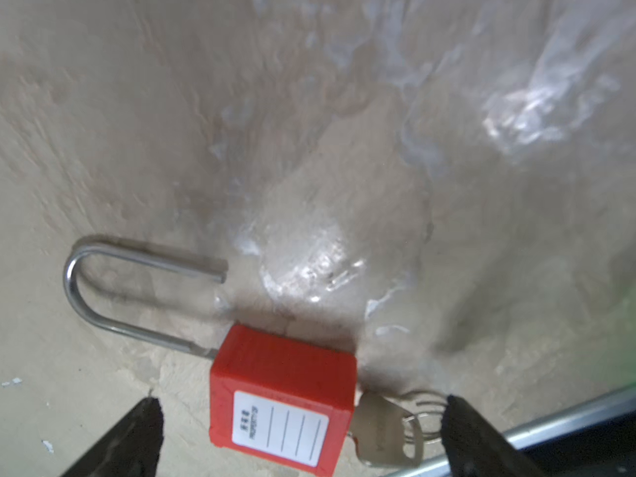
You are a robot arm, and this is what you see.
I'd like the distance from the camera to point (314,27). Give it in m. 0.073 metres
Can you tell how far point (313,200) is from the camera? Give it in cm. 9.2 centimetres
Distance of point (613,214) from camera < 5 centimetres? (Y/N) N
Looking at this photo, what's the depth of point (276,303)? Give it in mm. 110 millimetres
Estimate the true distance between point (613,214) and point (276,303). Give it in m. 0.093 metres
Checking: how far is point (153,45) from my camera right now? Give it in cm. 7.8 centimetres
